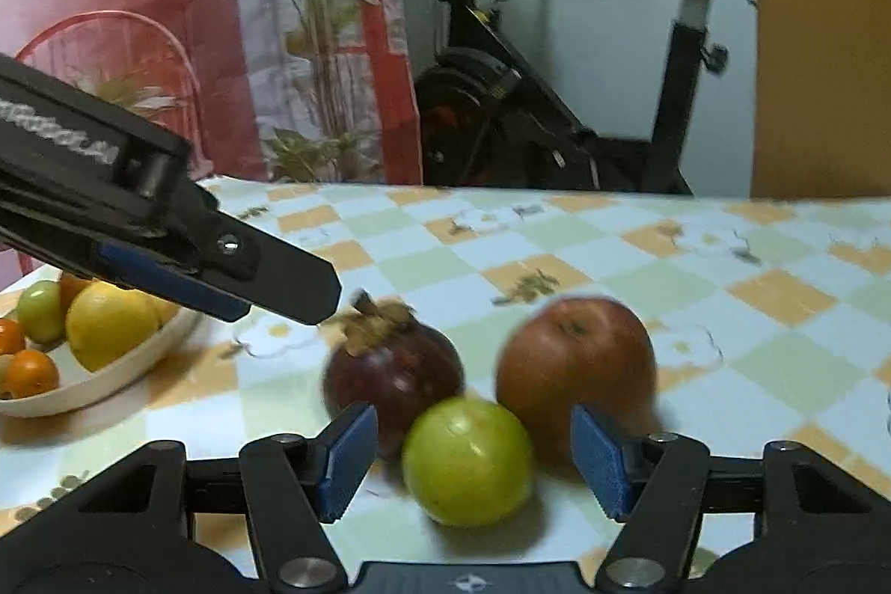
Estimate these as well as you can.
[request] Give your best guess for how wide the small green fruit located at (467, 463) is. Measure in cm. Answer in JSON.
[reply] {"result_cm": 4}
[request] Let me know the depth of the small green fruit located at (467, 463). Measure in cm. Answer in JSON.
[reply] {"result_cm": 17}
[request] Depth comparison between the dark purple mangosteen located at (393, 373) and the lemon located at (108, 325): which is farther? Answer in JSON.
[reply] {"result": "lemon"}
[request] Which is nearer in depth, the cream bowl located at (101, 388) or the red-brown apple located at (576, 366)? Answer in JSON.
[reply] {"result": "red-brown apple"}
